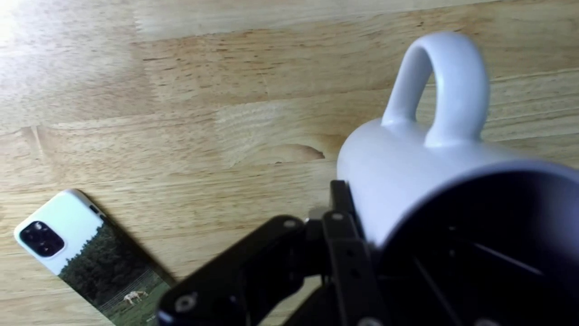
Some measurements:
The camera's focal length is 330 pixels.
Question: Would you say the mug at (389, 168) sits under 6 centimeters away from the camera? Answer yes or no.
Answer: No.

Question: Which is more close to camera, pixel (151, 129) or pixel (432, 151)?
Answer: Pixel (432, 151).

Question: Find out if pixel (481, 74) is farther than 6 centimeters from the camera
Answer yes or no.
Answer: Yes.

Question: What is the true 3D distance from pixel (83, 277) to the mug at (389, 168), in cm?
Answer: Around 29.6 centimeters.

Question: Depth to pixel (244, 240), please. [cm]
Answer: Around 11.1 centimeters.

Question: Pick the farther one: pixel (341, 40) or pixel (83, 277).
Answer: Pixel (83, 277).

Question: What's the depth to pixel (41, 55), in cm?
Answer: Around 24.1 centimeters.

